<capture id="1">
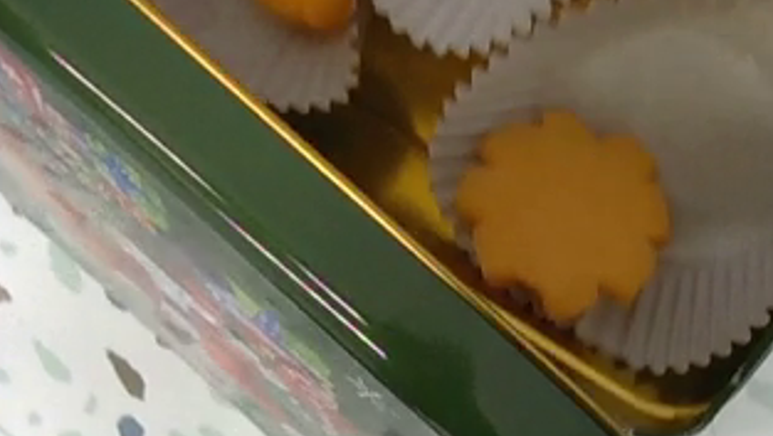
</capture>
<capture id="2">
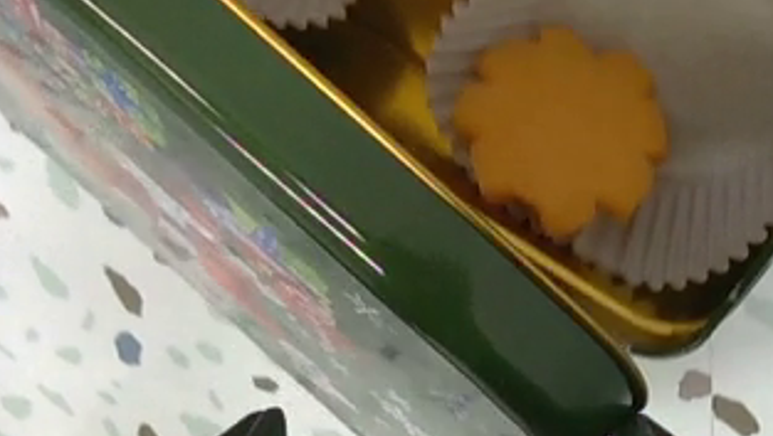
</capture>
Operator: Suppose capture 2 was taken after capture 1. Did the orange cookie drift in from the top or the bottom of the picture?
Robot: the bottom
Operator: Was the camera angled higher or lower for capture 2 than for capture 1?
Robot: lower
